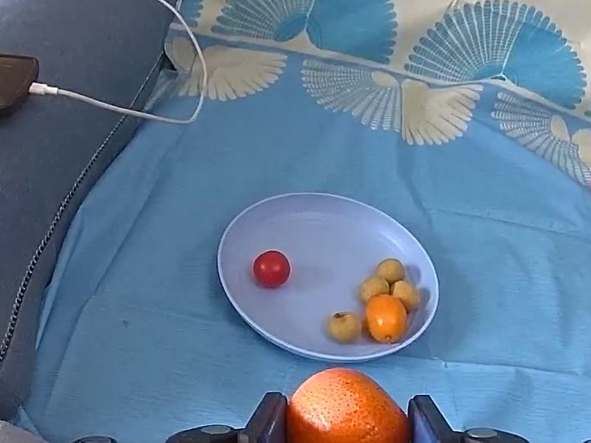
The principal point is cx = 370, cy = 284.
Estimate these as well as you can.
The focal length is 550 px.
Query: Along the camera axes (x right, y down, z forward), how far is the kumquat from the camera in each direction? Give signed values in meters.
Result: (0.029, 0.033, 0.437)
